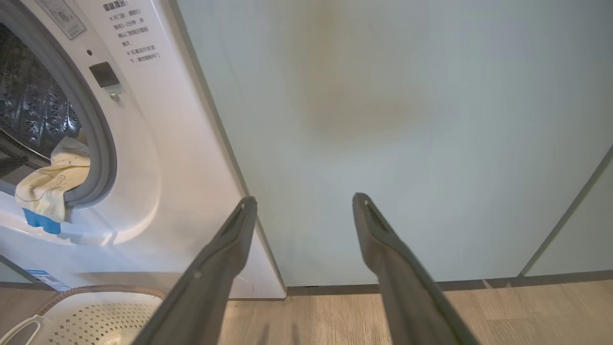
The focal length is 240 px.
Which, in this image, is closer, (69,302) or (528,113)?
(528,113)

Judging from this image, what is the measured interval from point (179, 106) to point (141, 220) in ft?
0.775

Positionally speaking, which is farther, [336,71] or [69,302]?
[69,302]

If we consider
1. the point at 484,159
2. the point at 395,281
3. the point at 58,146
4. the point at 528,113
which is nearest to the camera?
the point at 395,281

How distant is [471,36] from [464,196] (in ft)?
0.603

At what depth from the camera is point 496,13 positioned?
168 millimetres

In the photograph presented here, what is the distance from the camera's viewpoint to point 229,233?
0.084 metres

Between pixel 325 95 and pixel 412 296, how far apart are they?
18.2 cm

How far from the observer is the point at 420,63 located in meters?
0.193

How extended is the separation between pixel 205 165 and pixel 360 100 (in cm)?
18.5

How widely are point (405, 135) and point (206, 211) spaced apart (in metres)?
0.268

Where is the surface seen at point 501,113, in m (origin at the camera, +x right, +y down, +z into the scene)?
(0.185, -0.057, 0.216)

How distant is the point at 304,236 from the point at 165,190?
0.652 ft

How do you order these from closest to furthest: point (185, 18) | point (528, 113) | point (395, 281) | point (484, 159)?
point (395, 281) → point (185, 18) → point (528, 113) → point (484, 159)

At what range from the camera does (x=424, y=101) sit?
0.213m

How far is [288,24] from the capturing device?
0.588ft

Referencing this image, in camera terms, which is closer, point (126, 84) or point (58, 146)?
point (126, 84)

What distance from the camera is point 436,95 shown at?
0.209m

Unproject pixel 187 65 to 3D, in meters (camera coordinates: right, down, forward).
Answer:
(-0.106, -0.094, 0.202)

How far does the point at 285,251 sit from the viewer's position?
1.206ft

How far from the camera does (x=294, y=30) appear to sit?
181 mm

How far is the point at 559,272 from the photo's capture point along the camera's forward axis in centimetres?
38.3

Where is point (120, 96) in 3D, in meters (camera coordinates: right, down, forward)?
(-0.198, -0.081, 0.239)
